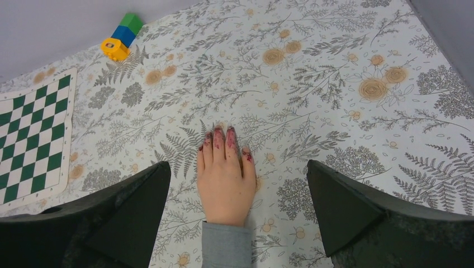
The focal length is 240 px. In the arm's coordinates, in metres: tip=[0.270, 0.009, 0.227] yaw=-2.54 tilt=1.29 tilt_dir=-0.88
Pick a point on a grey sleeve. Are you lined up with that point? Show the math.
Grey sleeve: at (226, 239)
Spot straight below the gripper: (286, 207)
Gap right in the picture ≈ -0.070 m
Gap up in the picture ≈ -0.043 m
Picture right, in the arm's axes = (cos(yaw), sin(yaw)) = (cos(-2.54), sin(-2.54)) = (-0.824, -0.566)
Picture up, in the arm's axes = (-sin(yaw), cos(yaw)) = (0.566, -0.824)
Move = gap right × picture right + gap up × picture up = -0.070 × (-0.824, -0.566) + (-0.043) × (0.566, -0.824) = (0.033, 0.075) m
Target = tip + move = (0.270, 0.009) + (0.033, 0.075) = (0.303, 0.084) m
Length of the move = √(0.033² + 0.075²) = 0.082 m
Lined up (within 0.02 m)? 0.082 ≥ 0.02, so no
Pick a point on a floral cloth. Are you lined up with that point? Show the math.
Floral cloth: at (325, 75)
Spot straight below the gripper: (286, 207)
Gap right in the picture ≈ 0.082 m
Gap up in the picture ≈ 0.213 m
Picture right, in the arm's axes = (cos(yaw), sin(yaw)) = (cos(-2.54), sin(-2.54)) = (-0.824, -0.566)
Picture up, in the arm's axes = (-sin(yaw), cos(yaw)) = (0.566, -0.824)
Move = gap right × picture right + gap up × picture up = 0.082 × (-0.824, -0.566) + 0.213 × (0.566, -0.824) = (0.053, -0.222) m
Target = tip + move = (0.270, 0.009) + (0.053, -0.222) = (0.323, -0.213) m
Length of the move = √(0.053² + (-0.222)²) = 0.228 m
Lined up (within 0.02 m)? 0.228 ≥ 0.02, so no
